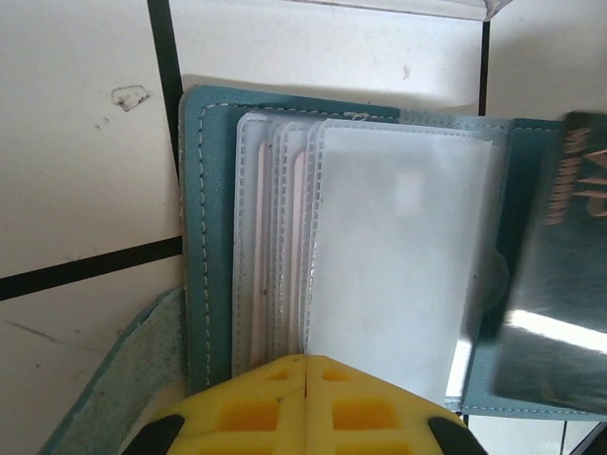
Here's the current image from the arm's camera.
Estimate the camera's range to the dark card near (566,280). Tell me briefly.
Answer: About 107 millimeters from the camera.
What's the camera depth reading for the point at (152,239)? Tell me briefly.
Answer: 78 millimeters, roughly.
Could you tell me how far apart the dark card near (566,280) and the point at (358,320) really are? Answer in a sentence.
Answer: My estimate is 60 millimeters.
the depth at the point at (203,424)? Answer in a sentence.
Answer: The camera is 61 millimeters from the point at (203,424).
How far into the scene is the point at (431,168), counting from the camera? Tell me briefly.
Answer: Approximately 93 millimeters.
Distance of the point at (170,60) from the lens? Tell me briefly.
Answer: 74 millimeters, roughly.
